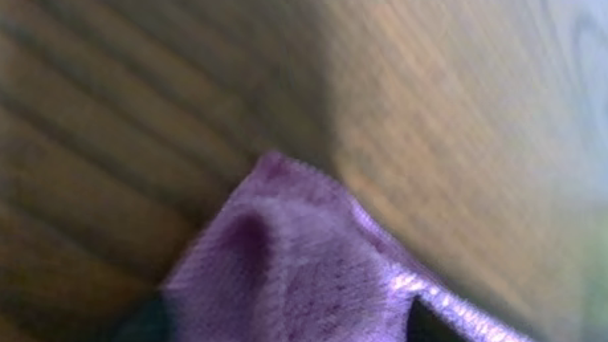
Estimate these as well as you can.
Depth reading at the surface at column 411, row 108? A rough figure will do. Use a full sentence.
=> The image puts the surface at column 411, row 108 at a depth of 17 cm.
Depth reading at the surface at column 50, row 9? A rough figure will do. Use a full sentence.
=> The image puts the surface at column 50, row 9 at a depth of 8 cm.
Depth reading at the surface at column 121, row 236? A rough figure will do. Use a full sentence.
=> The image puts the surface at column 121, row 236 at a depth of 10 cm.
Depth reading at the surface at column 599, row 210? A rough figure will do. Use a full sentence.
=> The image puts the surface at column 599, row 210 at a depth of 35 cm.
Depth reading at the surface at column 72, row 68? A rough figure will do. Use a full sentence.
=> The image puts the surface at column 72, row 68 at a depth of 9 cm.
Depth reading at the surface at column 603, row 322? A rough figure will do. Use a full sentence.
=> The image puts the surface at column 603, row 322 at a depth of 38 cm.
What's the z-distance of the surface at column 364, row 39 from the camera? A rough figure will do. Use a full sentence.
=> Looking through the camera, the surface at column 364, row 39 is about 15 cm away.
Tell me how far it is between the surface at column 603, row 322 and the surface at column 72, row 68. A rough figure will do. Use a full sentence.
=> The distance of the surface at column 603, row 322 from the surface at column 72, row 68 is about 45 cm.
